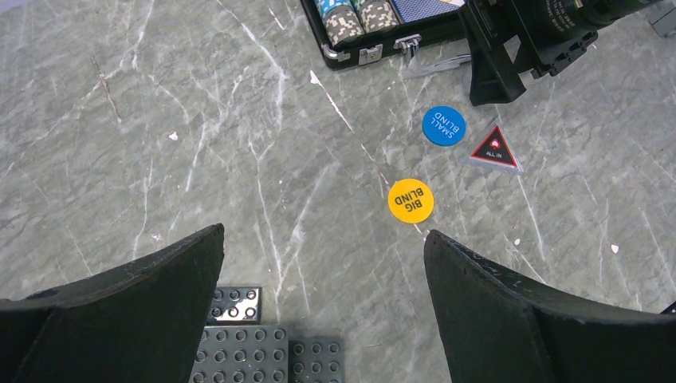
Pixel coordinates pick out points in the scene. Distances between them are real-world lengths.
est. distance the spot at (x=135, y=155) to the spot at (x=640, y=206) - 57 centimeters
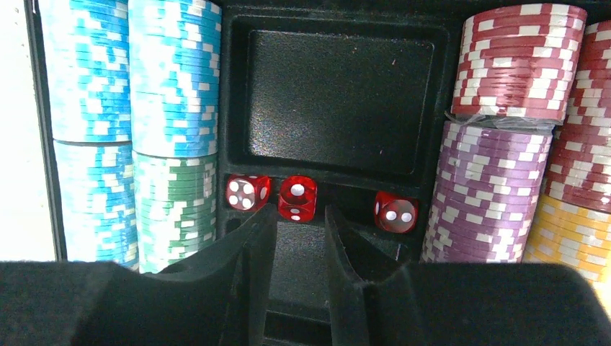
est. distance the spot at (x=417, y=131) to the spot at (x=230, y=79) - 10 centimeters
